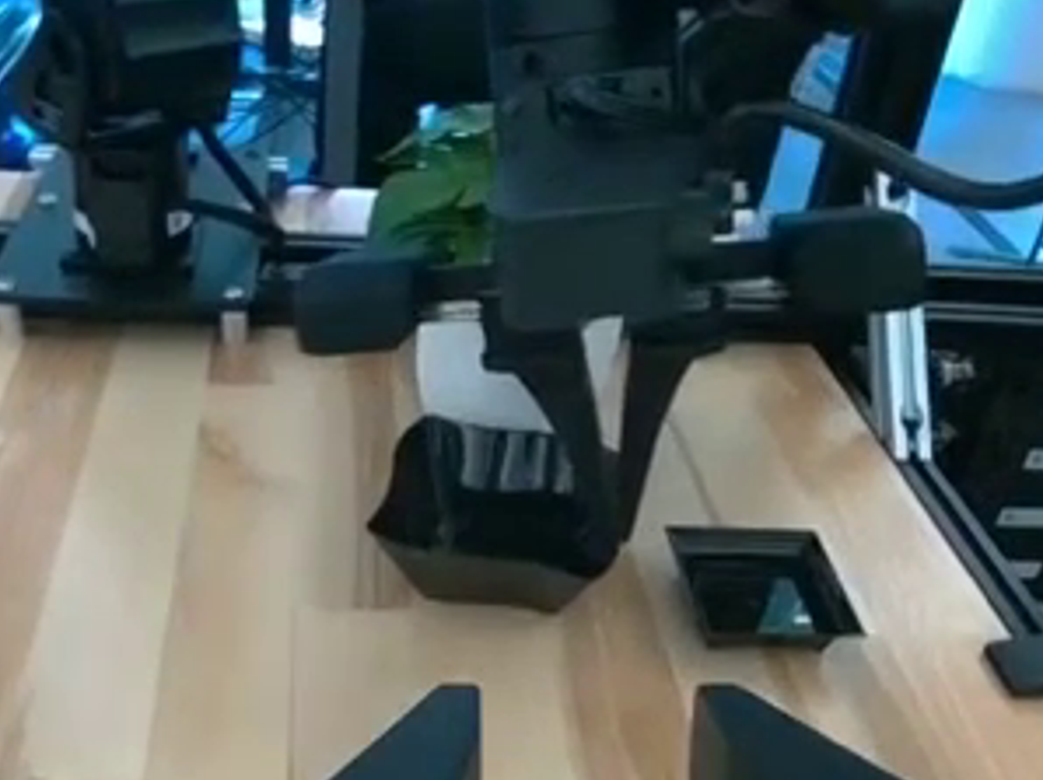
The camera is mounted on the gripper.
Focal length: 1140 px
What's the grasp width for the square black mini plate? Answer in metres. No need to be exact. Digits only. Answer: 0.06
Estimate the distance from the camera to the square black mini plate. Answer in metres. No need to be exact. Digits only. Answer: 0.44
